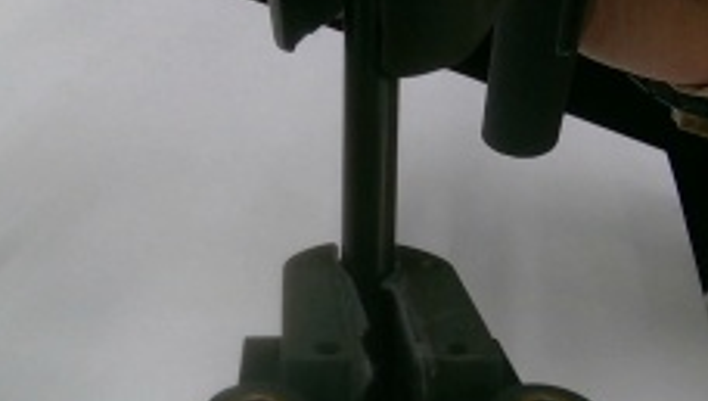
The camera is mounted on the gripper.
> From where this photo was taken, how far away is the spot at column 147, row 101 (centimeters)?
34.8 cm
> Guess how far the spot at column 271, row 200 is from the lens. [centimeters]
31.3 cm
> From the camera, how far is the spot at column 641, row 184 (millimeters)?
452 mm
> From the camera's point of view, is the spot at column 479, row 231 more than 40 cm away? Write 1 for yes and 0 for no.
0
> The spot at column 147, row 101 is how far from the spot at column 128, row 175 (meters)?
0.067 m
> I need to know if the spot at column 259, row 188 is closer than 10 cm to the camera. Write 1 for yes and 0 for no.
0
